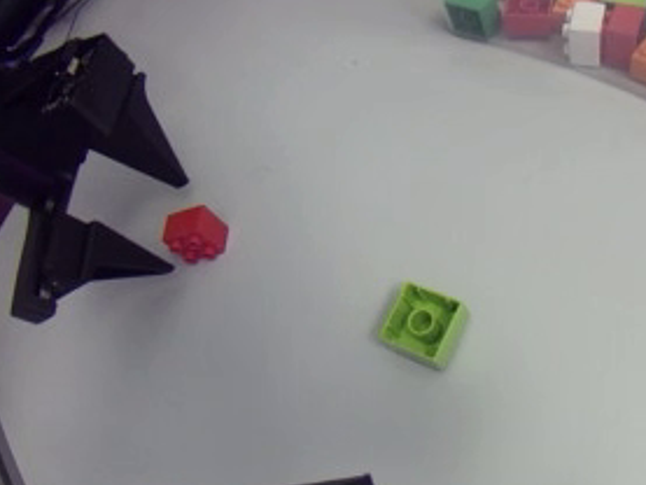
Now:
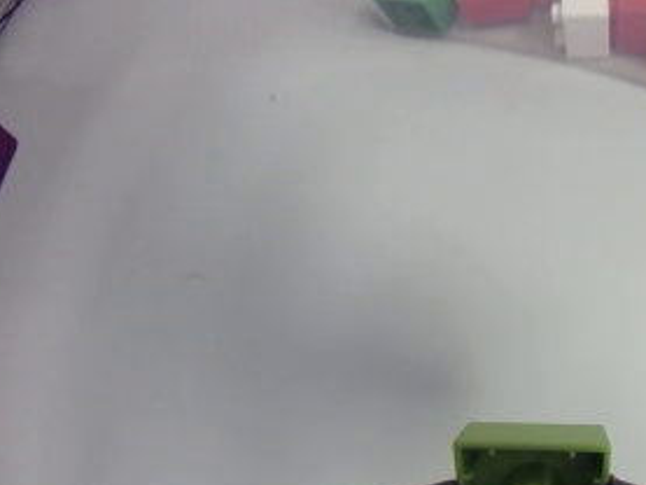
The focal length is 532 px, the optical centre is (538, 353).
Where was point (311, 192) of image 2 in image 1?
[370, 127]
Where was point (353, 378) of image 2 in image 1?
[371, 249]
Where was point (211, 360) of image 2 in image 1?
[258, 229]
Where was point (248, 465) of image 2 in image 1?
[265, 307]
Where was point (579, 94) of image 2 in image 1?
[575, 93]
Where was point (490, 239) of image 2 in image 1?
[494, 171]
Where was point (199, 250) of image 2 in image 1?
[270, 154]
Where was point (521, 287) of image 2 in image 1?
[509, 203]
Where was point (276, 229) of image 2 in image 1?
[337, 147]
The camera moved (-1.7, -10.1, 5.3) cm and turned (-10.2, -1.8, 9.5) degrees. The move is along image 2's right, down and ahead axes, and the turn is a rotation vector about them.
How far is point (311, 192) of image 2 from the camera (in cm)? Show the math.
Match in image 1: (370, 127)
Lens distortion: too large to triangulate
Depth ~ 22.5 cm
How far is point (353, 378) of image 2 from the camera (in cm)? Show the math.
Match in image 1: (371, 249)
Lens distortion: too large to triangulate
Depth ~ 21.4 cm
